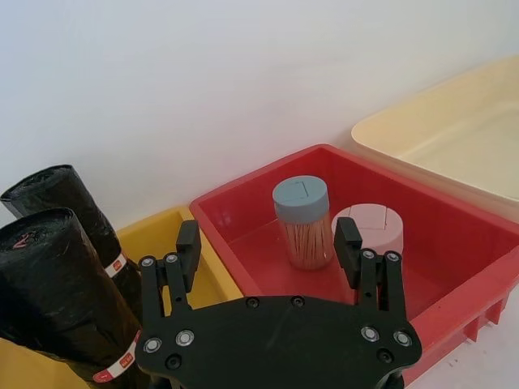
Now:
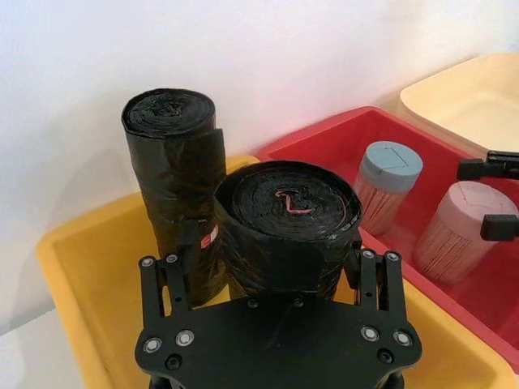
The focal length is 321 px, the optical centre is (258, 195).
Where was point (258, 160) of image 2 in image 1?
[188, 209]
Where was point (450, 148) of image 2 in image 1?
[383, 171]
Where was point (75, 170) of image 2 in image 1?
hidden
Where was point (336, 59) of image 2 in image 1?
[253, 111]
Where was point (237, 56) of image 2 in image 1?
[137, 131]
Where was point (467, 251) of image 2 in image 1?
hidden
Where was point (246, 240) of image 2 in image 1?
on the gripper
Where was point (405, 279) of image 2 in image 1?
hidden
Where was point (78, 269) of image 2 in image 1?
hidden
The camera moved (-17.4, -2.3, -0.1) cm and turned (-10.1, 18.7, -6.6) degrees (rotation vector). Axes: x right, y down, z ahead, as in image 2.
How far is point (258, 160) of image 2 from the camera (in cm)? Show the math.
Same point in image 1: (188, 209)
Lens distortion: small
With the camera's turn undone = (188, 209) rotated by (10.1, -18.7, 6.6) degrees = (66, 134)
Parallax in x = 66 - 258 = -192 px
Pixels from centre = 66 - 258 = -192 px
Depth = (focal length * move right - pixels from centre * move ahead) / parallax = (321 * (-17.4) - (-192) * (-0.1)) / (-192) = (-5585.4 - 19.2) / (-192) = -5604.6 / (-192) = 29.2 cm
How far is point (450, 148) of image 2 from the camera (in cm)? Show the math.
Same point in image 1: (383, 171)
Lens distortion: small
With the camera's turn undone = (383, 171) rotated by (10.1, -18.7, 6.6) degrees = (279, 124)
Parallax in x = 279 - 450 = -171 px
Pixels from centre = 279 - 258 = 21 px
Depth = (focal length * move right - pixels from centre * move ahead) / parallax = (321 * (-17.4) - 21 * (-0.1)) / (-171) = (-5585.4 - (-2.1)) / (-171) = -5583.3 / (-171) = 32.7 cm
